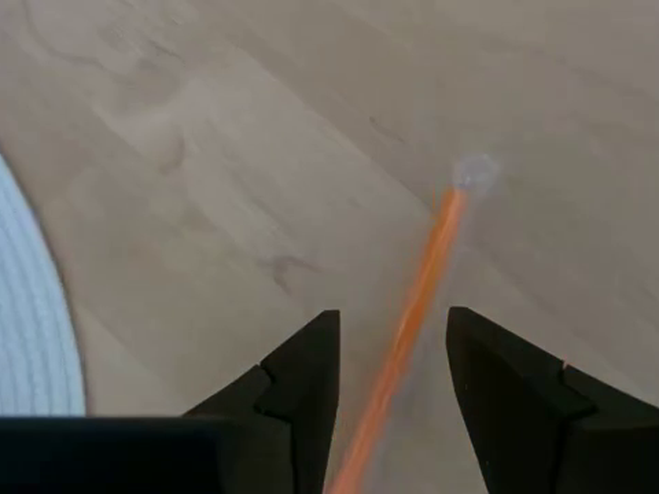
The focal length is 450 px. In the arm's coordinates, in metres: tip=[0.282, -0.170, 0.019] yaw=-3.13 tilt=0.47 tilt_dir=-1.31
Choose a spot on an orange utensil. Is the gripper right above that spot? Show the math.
Orange utensil: at (416, 297)
Going straight down, the gripper lands at: (394, 320)
Gap right in the picture ≈ 0.007 m
Gap up in the picture ≈ 0.007 m
Picture right, in the arm's axes = (cos(yaw), sin(yaw)) = (cos(-3.13), sin(-3.13)) = (-1.000, -0.012)
Picture up, in the arm's axes = (-sin(yaw), cos(yaw)) = (0.012, -1.000)
Move = gap right * picture right + gap up * picture up = 0.007 * (-1.000, -0.012) + 0.007 * (0.012, -1.000) = (-0.007, -0.007) m
New position = tip + move = (0.282, -0.170) + (-0.007, -0.007) = (0.275, -0.177) m
Length of the move = sqrt((-0.007)^2 + (-0.007)^2) = 0.010 m
Lined up (within 0.02 m)? 0.010 < 0.02, so yes
